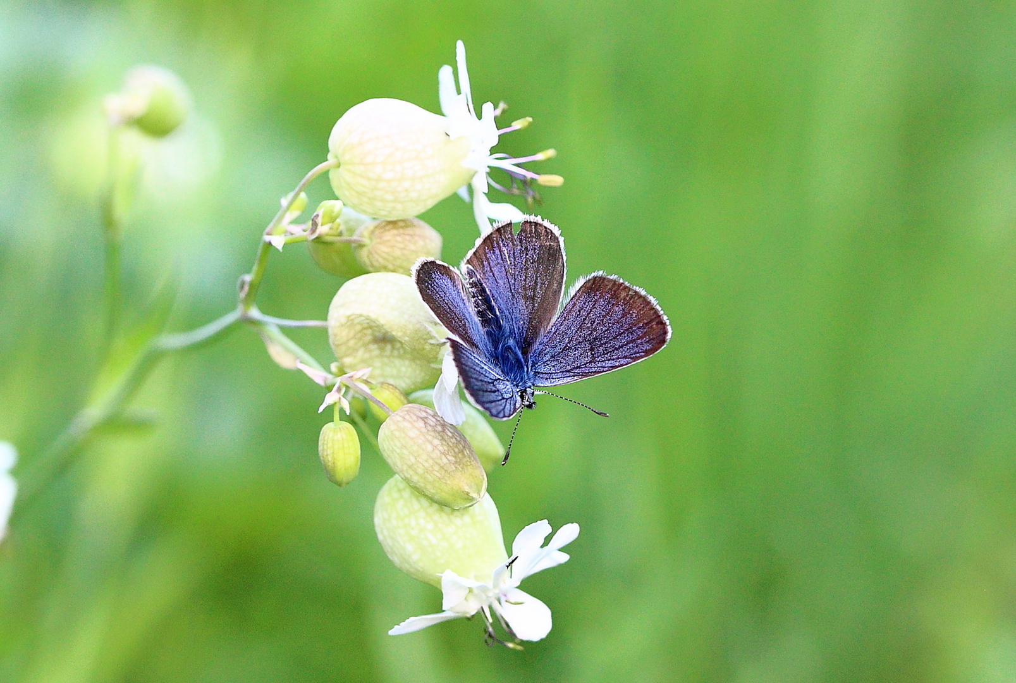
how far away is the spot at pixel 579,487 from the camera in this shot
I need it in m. Roughly 0.177 meters
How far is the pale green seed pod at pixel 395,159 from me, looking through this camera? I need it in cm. Roughly 13.6 centimeters
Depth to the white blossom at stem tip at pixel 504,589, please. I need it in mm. Roughly 133 millimeters
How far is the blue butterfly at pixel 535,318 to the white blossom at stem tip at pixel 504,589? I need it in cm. Roughly 2.7 centimeters
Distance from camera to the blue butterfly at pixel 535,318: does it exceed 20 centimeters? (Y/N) N
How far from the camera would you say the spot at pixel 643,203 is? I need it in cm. Roughly 18.4 centimeters
